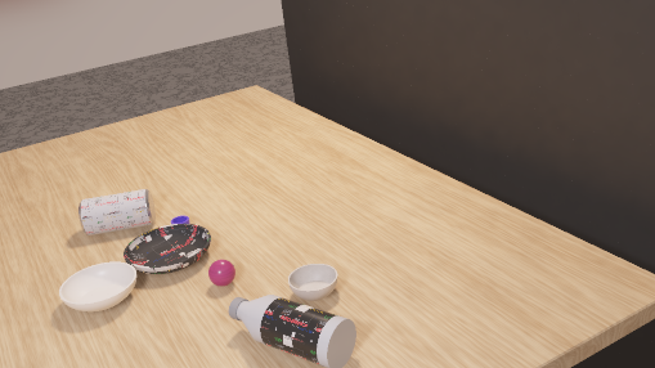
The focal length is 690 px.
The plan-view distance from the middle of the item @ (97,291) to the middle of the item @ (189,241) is 132 mm.
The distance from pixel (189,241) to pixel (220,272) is 174 mm.
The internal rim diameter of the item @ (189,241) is 133 mm.
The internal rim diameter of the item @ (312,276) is 68 mm.
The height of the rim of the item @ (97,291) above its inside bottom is 27 mm.
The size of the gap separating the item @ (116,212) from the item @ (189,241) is 50 mm.
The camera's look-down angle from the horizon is 25°.
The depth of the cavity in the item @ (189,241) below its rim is 24 mm.
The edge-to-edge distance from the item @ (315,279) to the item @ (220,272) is 90 mm.
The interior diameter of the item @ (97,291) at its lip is 106 mm.
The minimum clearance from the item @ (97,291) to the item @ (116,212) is 146 mm.
